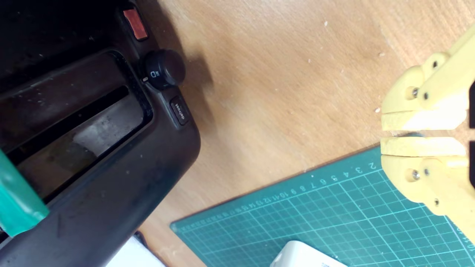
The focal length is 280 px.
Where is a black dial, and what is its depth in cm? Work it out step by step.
Pixel: (163, 69)
Edges: (146, 74), (183, 63)
Span in pixels = √((183 − 146)² + (74 − 63)²) = 39 px
Actual span ≈ 3.9 cm
Distance = focal length × actual span ÷ span in pixels = 280 × 3.9 ÷ 39 = 28.0 cm
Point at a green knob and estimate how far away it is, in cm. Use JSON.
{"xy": [16, 196], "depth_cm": 14.9}
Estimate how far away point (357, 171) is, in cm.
31.1
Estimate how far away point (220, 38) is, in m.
0.30
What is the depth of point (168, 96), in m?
0.29
